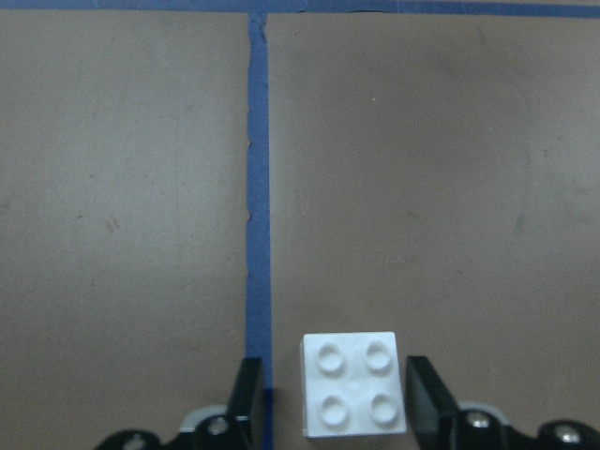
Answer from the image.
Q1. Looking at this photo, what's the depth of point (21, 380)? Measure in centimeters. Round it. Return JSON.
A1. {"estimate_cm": 16}

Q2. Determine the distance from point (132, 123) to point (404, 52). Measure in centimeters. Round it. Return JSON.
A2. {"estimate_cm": 14}

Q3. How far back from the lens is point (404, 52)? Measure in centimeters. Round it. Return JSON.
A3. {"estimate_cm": 23}

